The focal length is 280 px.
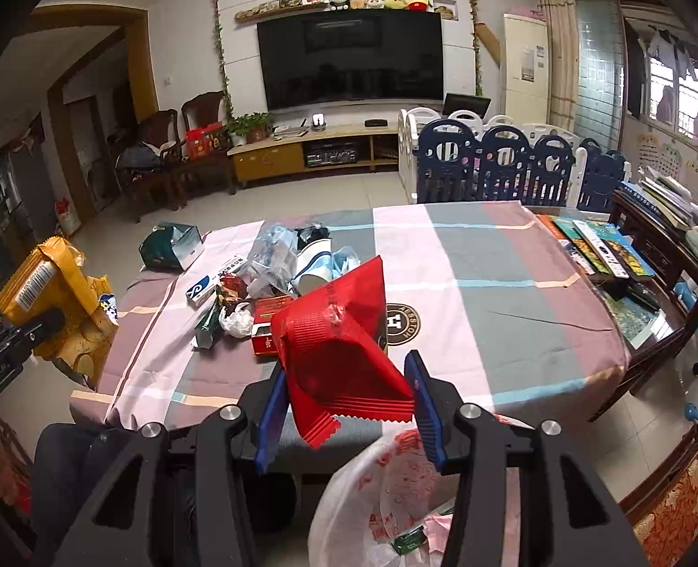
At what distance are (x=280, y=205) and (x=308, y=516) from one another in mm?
1915

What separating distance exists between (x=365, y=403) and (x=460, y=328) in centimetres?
30.3

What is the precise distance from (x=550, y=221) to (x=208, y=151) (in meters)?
2.53

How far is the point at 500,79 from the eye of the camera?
2022 mm

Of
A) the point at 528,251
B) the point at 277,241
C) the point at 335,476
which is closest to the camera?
the point at 335,476

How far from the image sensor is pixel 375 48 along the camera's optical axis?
187.8 cm

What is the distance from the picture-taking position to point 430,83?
2093 millimetres

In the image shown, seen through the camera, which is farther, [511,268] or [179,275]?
[179,275]

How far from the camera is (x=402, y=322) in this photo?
389 millimetres

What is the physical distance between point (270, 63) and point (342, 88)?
72.5cm

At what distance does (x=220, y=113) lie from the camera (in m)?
2.26

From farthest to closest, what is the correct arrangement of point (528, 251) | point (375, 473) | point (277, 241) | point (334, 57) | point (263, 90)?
point (263, 90) > point (334, 57) > point (528, 251) > point (277, 241) > point (375, 473)

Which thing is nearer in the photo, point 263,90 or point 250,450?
point 250,450

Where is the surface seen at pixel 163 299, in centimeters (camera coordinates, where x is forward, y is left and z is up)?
(47.8, 37.1, -3.0)

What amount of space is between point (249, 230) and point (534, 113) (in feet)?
8.78

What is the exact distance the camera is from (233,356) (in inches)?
14.35

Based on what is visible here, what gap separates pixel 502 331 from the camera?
355 mm

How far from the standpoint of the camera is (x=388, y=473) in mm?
266

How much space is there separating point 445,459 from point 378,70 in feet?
9.19

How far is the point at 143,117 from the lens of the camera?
81.11 inches

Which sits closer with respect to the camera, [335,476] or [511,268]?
[335,476]

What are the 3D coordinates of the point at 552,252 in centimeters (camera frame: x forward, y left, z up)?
(47.9, -42.5, 6.7)

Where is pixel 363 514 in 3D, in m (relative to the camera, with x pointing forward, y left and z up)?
(0.264, -0.017, -0.286)
